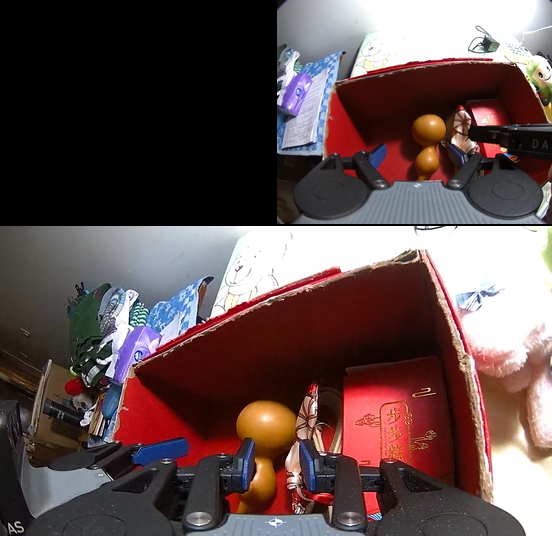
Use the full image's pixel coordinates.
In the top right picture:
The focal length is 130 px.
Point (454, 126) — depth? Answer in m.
Looks like 0.205 m.
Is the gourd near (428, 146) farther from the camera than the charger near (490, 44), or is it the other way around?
The farther one is the charger.
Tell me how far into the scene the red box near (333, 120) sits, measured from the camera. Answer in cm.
Depth: 13.3 cm.
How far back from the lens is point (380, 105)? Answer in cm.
20.8 cm.
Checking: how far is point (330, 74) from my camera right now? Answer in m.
0.362 m or so.
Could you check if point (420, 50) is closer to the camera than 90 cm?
Yes.
